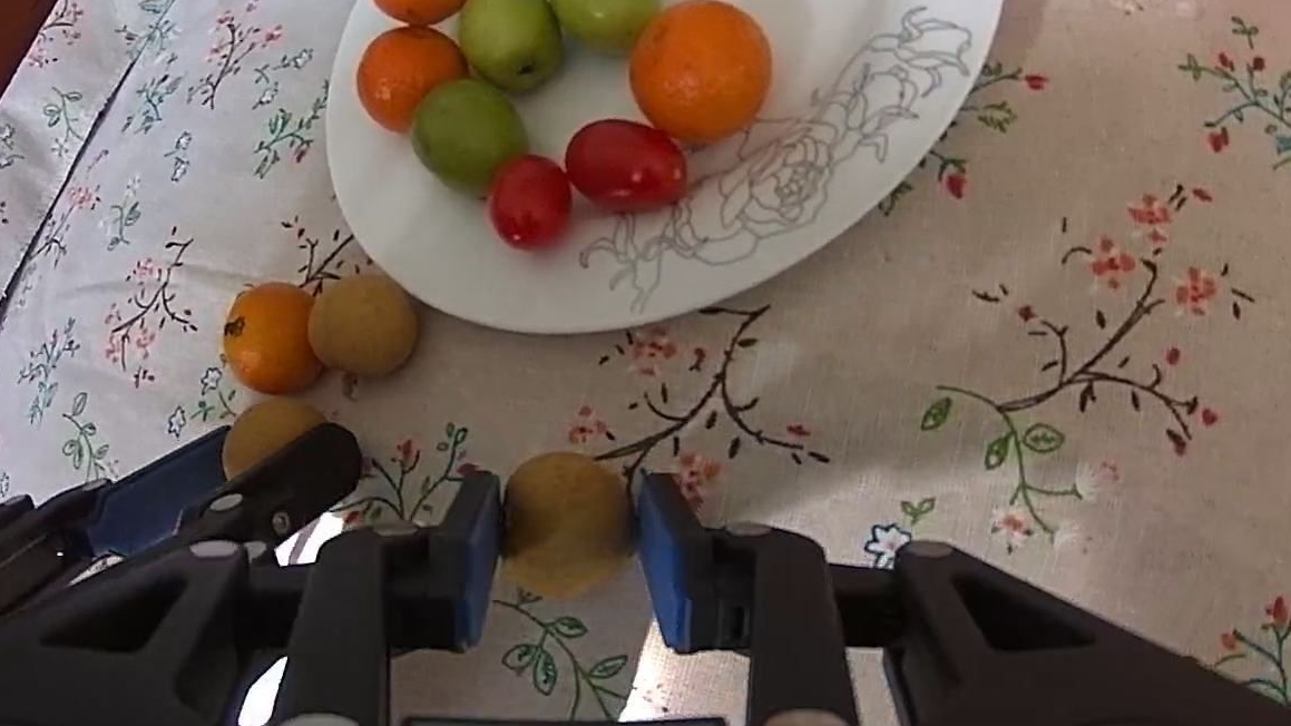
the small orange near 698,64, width Width-wise, the small orange near 698,64 comes in at 3.1 cm.
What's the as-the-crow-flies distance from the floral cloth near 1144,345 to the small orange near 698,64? The floral cloth near 1144,345 and the small orange near 698,64 are 11.1 cm apart.
